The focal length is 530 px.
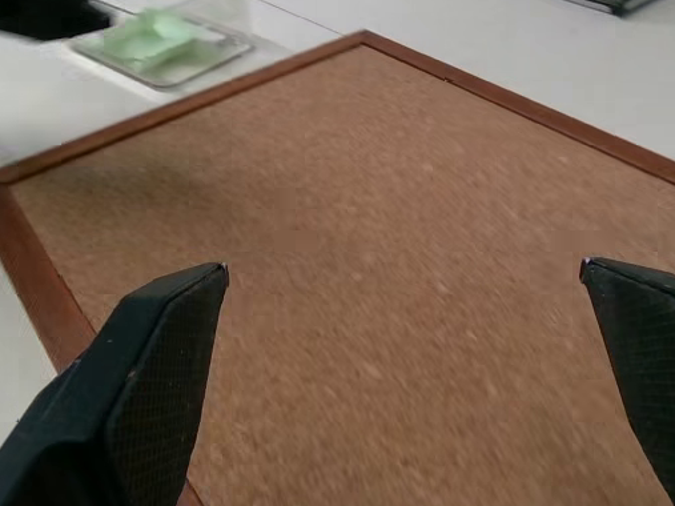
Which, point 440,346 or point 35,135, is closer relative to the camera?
point 440,346

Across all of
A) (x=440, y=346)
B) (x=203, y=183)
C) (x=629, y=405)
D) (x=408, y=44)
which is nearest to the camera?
(x=629, y=405)

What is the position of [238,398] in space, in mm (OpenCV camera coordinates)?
(-34, 50, 182)

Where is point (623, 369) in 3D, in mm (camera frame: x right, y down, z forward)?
(49, 20, 88)

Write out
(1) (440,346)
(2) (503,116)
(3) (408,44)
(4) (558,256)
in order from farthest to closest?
(3) (408,44) > (2) (503,116) > (4) (558,256) > (1) (440,346)

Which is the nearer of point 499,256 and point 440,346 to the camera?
point 440,346

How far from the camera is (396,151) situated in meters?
0.281

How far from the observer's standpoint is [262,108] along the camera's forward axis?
1.050 feet

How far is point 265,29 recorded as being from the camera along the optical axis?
16.17 inches

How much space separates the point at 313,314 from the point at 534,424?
88mm

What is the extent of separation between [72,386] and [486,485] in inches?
5.24

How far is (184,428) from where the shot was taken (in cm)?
8.1

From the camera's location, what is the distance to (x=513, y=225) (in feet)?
0.778

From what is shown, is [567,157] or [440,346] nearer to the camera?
[440,346]

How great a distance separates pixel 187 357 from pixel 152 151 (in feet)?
0.778

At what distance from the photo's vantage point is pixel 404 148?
283mm

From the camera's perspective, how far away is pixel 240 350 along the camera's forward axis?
0.195 m

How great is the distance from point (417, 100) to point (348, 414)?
8.32 inches

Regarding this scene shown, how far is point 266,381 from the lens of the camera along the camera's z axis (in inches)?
7.31

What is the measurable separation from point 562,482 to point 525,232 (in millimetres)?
111

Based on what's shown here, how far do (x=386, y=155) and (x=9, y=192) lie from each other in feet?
0.645

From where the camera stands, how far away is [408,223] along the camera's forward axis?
24.1 centimetres

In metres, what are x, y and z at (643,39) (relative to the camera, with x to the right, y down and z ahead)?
(0.228, -0.159, 0.372)
